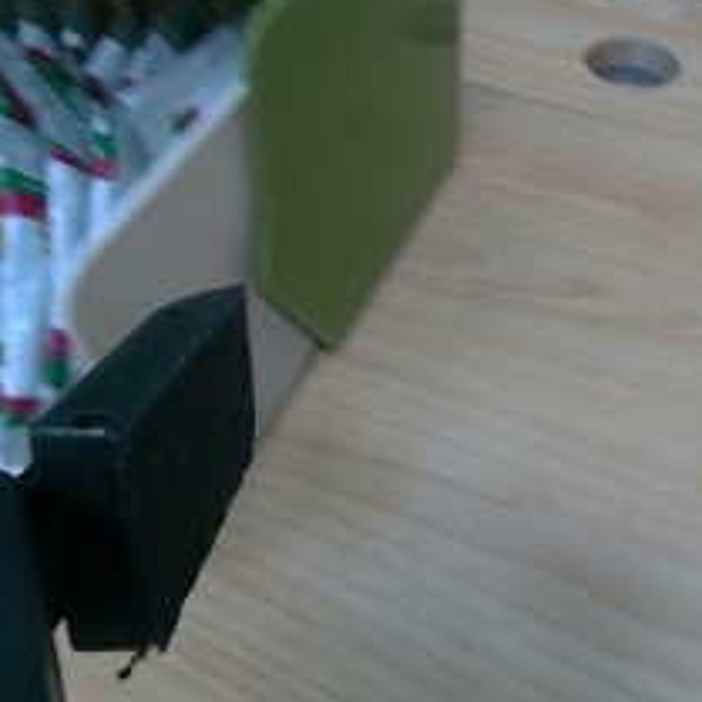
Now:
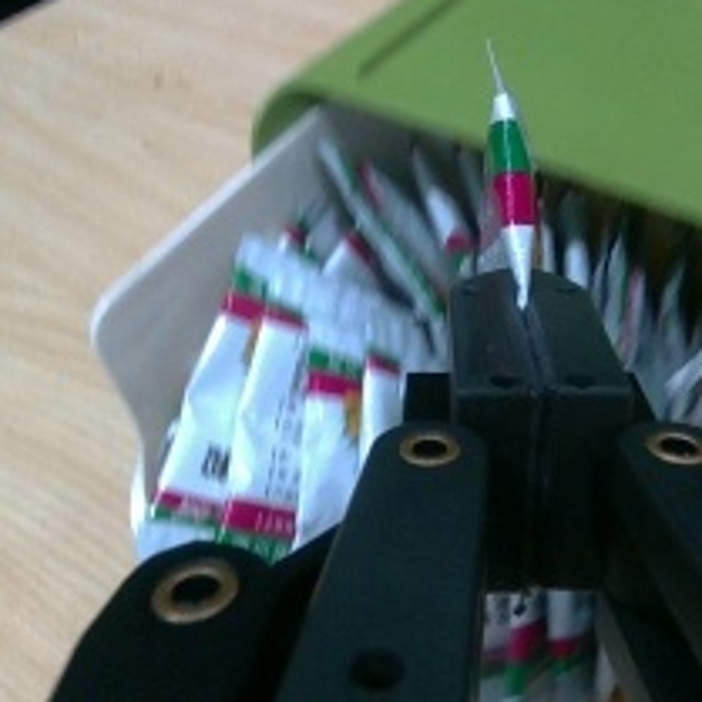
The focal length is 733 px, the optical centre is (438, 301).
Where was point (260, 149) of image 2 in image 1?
out of view
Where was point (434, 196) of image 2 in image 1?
[25, 23]
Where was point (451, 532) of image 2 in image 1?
on the gripper
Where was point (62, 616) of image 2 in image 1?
out of view
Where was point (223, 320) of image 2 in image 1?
out of view
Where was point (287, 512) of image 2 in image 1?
out of view
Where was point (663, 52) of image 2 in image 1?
out of view
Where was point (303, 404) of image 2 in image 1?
out of view
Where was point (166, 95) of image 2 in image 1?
out of view
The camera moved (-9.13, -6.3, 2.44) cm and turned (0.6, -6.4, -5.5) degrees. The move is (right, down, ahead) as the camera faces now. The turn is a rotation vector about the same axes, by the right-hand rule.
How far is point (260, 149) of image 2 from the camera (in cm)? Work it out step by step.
Same point in image 1: out of view, so can't triangulate
Depth by eye: about 19.3 cm
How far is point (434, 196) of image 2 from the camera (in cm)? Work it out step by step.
Same point in image 1: (25, 23)
Lens distortion: small
Without the rotation = (25, 23) rotated by (-0.6, 6.4, 5.5) degrees = (154, 13)
Parallax in x = 154 - 434 = -280 px
Pixels from centre = 154 - 438 = -284 px
Depth = (focal length * move right - pixels from centre * move ahead) / parallax = (733 * (-9.13) - (-284) * 2.44) / (-280) = (-6692.29 - (-692.96)) / (-280) = -5999.33 / (-280) = 21.4 cm
